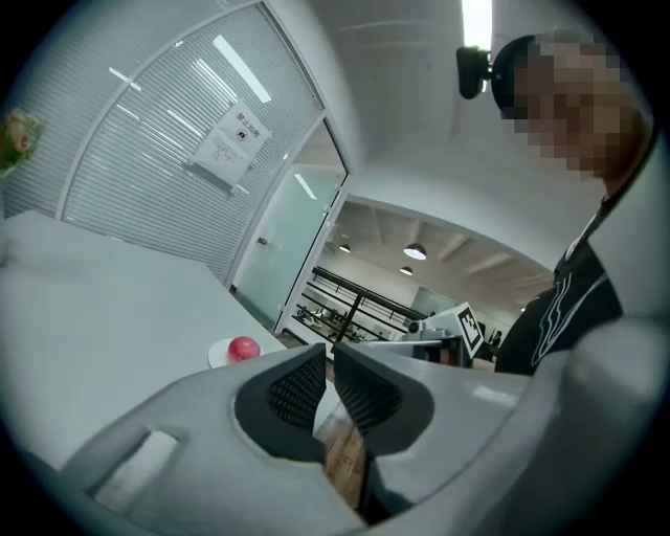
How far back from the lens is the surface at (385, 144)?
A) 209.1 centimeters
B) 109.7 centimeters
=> A) 209.1 centimeters
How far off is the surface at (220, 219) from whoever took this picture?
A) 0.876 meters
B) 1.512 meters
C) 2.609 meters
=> A) 0.876 meters
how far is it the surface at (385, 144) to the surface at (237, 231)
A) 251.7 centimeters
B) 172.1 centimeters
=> A) 251.7 centimeters
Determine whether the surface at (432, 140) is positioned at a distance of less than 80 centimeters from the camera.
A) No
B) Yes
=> A) No
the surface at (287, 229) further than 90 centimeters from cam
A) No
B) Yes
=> B) Yes
